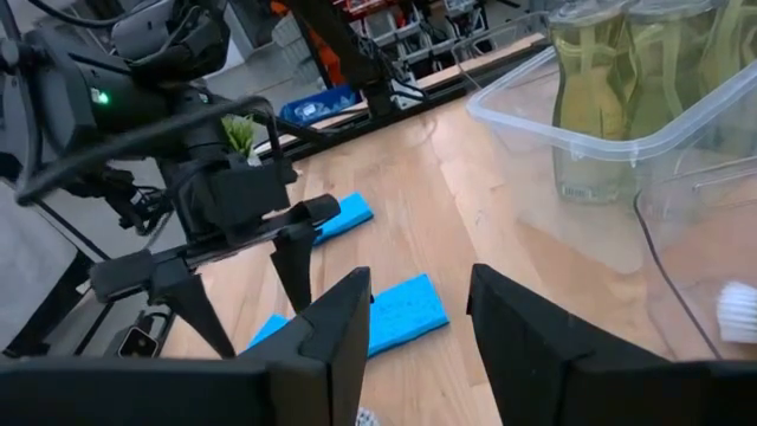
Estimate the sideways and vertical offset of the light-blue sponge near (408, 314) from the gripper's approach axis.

1.6 centimeters right / 16.5 centimeters down

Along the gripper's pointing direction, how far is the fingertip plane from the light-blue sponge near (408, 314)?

21.9 centimeters

